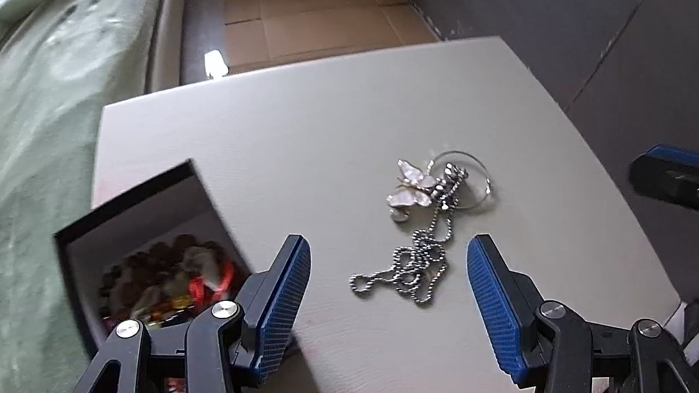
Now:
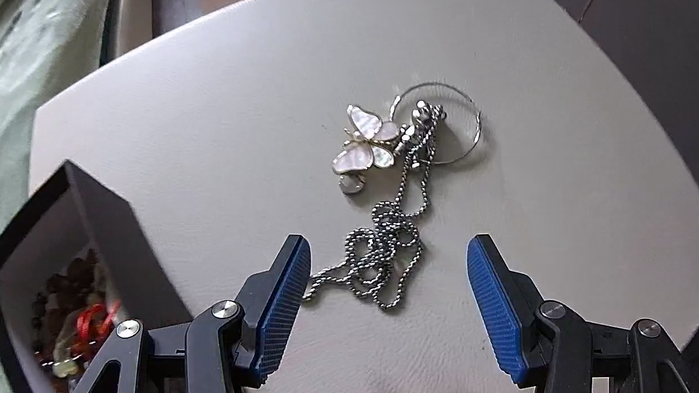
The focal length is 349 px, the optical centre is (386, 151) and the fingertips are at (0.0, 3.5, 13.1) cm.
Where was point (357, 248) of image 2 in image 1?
[401, 260]
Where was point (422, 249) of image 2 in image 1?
[446, 265]
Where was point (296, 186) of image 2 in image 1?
[359, 212]
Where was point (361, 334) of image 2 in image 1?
[402, 320]
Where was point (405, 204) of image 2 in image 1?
[436, 233]
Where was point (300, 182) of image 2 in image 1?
[362, 209]
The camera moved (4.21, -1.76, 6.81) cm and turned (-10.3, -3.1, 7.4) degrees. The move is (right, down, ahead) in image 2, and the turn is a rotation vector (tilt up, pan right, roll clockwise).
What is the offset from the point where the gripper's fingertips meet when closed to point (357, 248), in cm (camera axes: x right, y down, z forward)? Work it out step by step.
Match in image 1: (401, 260)
Lens distortion: small
Corrected for the turn = (401, 260) rotated by (10.3, 3.1, -7.4) degrees = (429, 191)
Parallax in x = 429 - 357 = 72 px
Pixels from centre = 429 - 386 = 43 px
Depth = (focal length × move right - pixels from centre × move ahead) / parallax = (349 × 4.21 - 43 × 6.81) / 72 = (1469.29 - 292.83) / 72 = 1176.46 / 72 = 16.3 cm
Right of the camera = (x - centre x) × depth / focal length = (357 - 386) × 16.3 / 349 = -1.4 cm
Down from the camera = (y - centre y) × depth / focal length = (248 - 151) × 16.3 / 349 = 4.5 cm
Offset = (right, down, depth) - fingertips = (-1.4, 4.5, 16.3) - (0.0, 3.5, 13.1) = (-1.4, 1.0, 3.2) cm
Would the fingertips close on that exact spot? no
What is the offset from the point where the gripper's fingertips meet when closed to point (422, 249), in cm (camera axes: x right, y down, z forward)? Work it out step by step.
Match in image 1: (446, 265)
Lens distortion: small
Corrected for the turn = (446, 265) rotated by (10.3, 3.1, -7.4) degrees = (473, 190)
Parallax in y = 190 - 249 = -59 px
Pixels from centre = 190 - 151 = 39 px
Depth = (focal length × move down - pixels from centre × move ahead) / parallax = (349 × (-1.76) - 39 × 6.81) / (-59) = (-614.24 - 265.59) / (-59) = -879.83 / (-59) = 14.9 cm
Right of the camera = (x - centre x) × depth / focal length = (422 - 386) × 14.9 / 349 = 1.5 cm
Down from the camera = (y - centre y) × depth / focal length = (249 - 151) × 14.9 / 349 = 4.2 cm
Offset = (right, down, depth) - fingertips = (1.5, 4.2, 14.9) - (0.0, 3.5, 13.1) = (1.5, 0.7, 1.8) cm
Would the fingertips close on that exact spot? no
